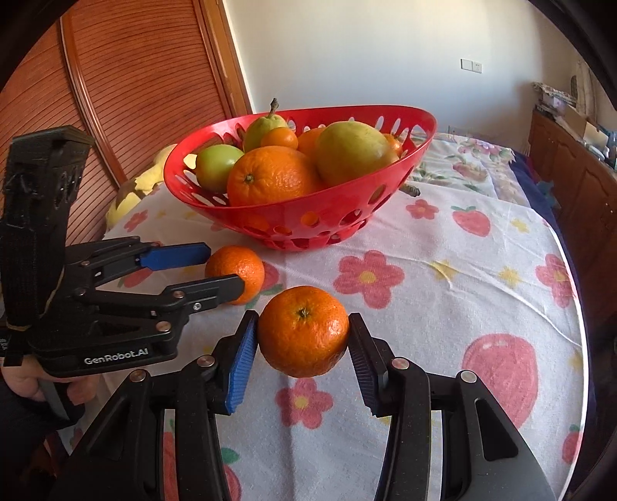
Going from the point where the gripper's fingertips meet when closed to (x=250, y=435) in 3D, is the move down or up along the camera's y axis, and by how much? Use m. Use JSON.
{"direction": "down", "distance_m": 0.077}

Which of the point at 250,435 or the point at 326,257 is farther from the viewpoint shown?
the point at 326,257

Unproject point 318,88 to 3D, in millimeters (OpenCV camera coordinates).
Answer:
(138, -1408, 1640)

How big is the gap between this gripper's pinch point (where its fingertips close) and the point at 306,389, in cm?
4.9

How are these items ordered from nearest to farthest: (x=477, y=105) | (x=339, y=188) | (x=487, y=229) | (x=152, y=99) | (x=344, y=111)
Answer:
(x=339, y=188) < (x=487, y=229) < (x=344, y=111) < (x=152, y=99) < (x=477, y=105)

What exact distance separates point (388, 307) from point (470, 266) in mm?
88

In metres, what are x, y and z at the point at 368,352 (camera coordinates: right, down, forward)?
(0.026, 0.039, 0.087)

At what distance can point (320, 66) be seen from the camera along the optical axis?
1.470 meters

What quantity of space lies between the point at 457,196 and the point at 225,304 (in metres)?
0.279

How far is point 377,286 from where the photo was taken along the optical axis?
0.178 m

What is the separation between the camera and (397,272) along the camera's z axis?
0.183 metres

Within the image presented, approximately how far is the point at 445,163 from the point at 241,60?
6.482ft

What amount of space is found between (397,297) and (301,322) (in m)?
0.097

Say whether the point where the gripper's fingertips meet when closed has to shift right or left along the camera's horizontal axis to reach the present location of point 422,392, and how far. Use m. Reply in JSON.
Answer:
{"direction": "right", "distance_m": 0.038}

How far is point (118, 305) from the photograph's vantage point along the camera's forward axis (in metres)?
0.095

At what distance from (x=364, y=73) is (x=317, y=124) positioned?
68.83 inches

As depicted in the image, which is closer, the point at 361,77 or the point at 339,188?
the point at 339,188

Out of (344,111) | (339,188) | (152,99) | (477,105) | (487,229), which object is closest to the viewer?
(339,188)

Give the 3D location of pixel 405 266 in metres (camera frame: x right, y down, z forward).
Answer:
(0.086, 0.009, 0.185)

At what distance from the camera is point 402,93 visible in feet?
4.638

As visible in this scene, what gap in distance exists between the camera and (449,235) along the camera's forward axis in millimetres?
198

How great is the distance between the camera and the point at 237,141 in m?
0.269

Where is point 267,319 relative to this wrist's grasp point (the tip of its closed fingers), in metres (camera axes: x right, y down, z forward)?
(-0.017, -0.007, -0.021)

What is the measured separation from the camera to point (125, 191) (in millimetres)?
516

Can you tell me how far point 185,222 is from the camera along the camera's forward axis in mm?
292

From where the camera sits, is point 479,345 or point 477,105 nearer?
point 479,345

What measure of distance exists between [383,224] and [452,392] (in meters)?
0.182
